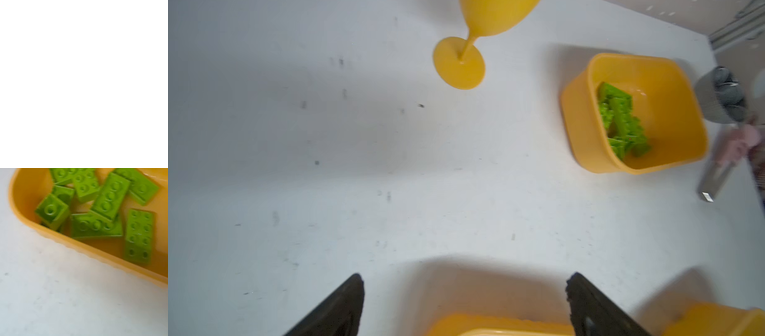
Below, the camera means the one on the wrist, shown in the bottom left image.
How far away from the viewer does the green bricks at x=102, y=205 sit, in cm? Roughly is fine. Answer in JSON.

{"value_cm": 27}

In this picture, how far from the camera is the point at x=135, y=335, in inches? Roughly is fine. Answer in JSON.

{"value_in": 10}

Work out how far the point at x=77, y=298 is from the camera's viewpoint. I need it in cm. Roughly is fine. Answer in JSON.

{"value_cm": 27}

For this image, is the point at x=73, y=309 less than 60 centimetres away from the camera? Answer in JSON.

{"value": true}

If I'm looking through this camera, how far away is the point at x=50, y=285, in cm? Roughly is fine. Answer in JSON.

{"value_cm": 28}

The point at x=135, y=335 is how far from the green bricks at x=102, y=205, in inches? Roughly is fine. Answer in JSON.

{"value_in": 6}

